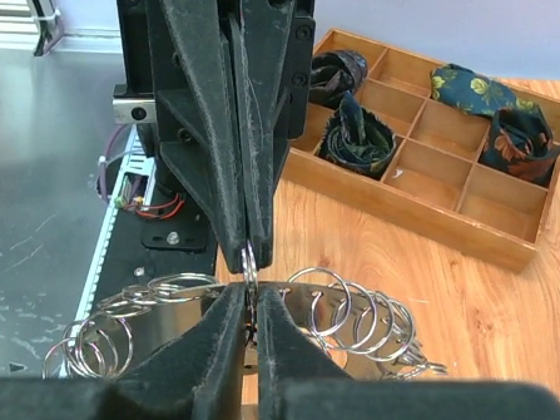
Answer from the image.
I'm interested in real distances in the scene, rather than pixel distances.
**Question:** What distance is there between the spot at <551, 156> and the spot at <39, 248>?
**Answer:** about 557 mm

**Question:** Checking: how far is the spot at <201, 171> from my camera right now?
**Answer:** about 176 mm

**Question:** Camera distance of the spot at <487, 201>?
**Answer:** about 580 mm

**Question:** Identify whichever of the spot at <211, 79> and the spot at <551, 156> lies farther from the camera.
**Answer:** the spot at <551, 156>

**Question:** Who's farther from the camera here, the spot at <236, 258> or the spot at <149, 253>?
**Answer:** the spot at <149, 253>

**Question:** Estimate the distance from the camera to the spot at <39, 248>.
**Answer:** about 516 mm

